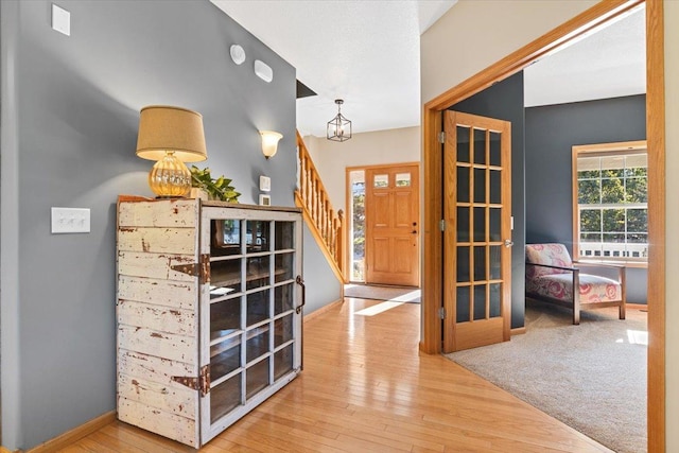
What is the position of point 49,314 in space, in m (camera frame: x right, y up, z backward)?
(-1.40, -0.43, -1.69)

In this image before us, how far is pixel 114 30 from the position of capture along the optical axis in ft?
6.52

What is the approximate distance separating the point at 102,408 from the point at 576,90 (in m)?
5.68

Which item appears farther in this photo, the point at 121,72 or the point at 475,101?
the point at 475,101

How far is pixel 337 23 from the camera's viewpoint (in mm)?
2955

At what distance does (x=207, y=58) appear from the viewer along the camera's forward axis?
268 centimetres

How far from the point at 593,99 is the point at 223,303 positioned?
5374 millimetres

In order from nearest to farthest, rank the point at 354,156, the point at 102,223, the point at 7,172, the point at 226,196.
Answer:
the point at 7,172 → the point at 102,223 → the point at 226,196 → the point at 354,156

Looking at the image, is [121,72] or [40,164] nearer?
[40,164]

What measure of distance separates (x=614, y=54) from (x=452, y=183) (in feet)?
7.48

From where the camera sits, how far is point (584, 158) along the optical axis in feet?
16.0

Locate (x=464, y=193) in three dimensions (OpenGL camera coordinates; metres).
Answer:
(1.11, 0.29, -3.12)

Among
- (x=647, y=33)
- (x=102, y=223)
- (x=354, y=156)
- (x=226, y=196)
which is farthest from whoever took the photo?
(x=354, y=156)

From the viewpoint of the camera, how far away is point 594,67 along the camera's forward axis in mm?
3770

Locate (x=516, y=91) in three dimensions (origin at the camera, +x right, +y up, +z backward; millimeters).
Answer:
(1737, 1325, -3430)

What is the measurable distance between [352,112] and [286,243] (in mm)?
3564

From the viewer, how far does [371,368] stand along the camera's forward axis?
264cm

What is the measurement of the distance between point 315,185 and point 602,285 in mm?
3534

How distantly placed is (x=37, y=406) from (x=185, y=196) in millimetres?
1203

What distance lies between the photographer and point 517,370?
8.57 feet

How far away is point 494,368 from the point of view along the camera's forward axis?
2650 mm

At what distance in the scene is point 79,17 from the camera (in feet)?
5.96

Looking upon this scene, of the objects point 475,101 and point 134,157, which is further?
point 475,101
